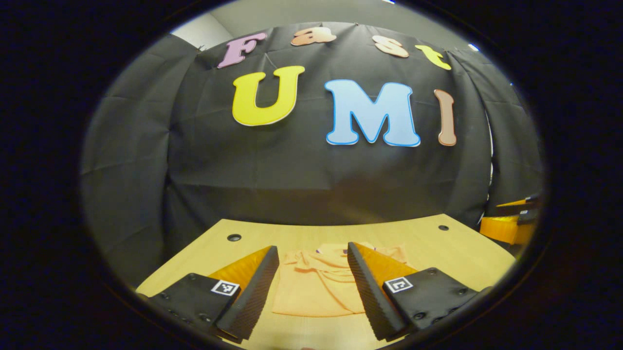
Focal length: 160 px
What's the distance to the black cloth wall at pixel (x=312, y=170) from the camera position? About 59.0 centimeters from the camera.
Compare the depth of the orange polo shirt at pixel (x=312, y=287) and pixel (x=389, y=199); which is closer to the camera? the orange polo shirt at pixel (x=312, y=287)
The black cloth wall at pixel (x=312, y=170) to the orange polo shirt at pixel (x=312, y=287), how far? About 44.6 centimeters, straight-line.
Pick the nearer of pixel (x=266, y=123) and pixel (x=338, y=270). Pixel (x=338, y=270), it seems.
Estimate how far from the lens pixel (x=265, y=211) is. Close to 63.5 centimeters.
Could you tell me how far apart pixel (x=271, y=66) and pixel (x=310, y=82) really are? About 25.7 centimeters apart.
